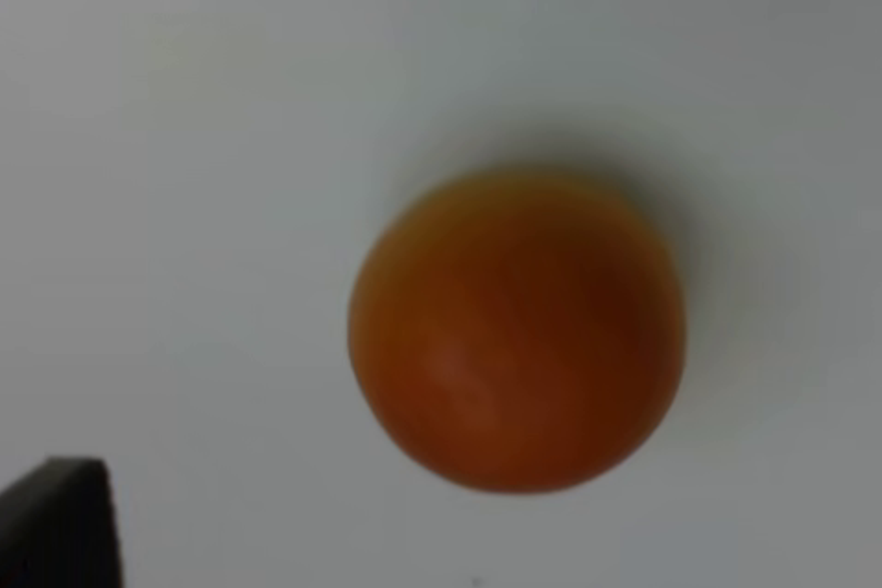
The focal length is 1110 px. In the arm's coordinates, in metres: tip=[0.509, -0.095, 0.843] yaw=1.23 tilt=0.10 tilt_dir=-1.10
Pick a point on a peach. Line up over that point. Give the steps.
Peach: at (515, 329)
Spot straight below the gripper: (560, 105)
Error right in the picture ≈ -0.006 m
Error up in the picture ≈ -0.019 m
Picture right, in the arm's axes = (cos(yaw), sin(yaw)) = (cos(1.23), sin(1.23)) = (0.334, 0.942)
Picture up, in the arm's axes = (-sin(yaw), cos(yaw)) = (-0.942, 0.334)
Move = error right × picture right + error up × picture up = -0.006 × (0.334, 0.942) + (-0.019) × (-0.942, 0.334) = (0.016, -0.012) m
Target = tip + move = (0.509, -0.095) + (0.016, -0.012) = (0.525, -0.107) m
Distance to move = √(0.016² + (-0.012)²) = 0.02000 m
Lined up before the move (within 0.02 m)? 0.02000 ≥ 0.02, so no
